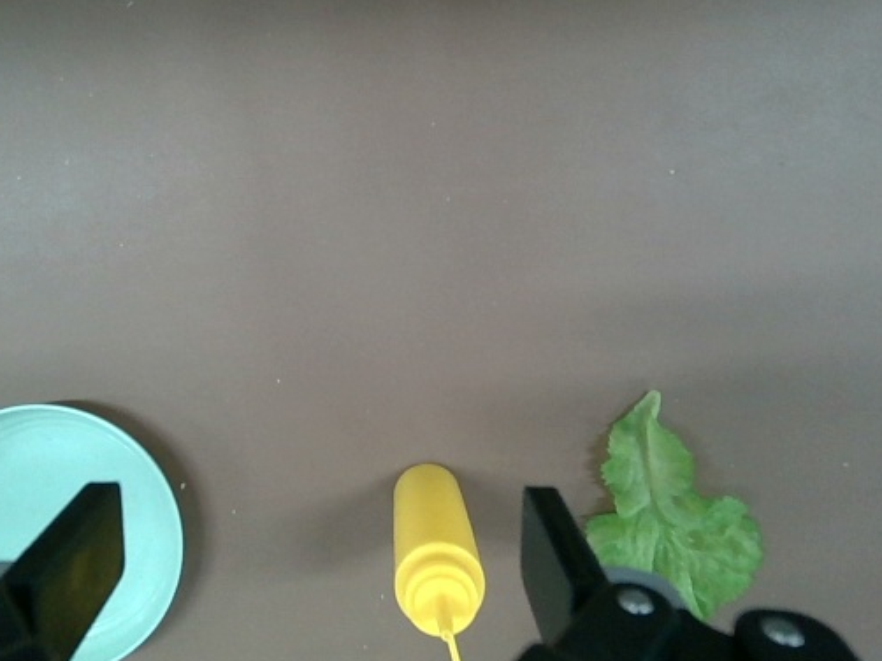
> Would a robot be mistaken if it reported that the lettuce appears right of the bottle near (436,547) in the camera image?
no
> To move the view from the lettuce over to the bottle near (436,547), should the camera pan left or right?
left
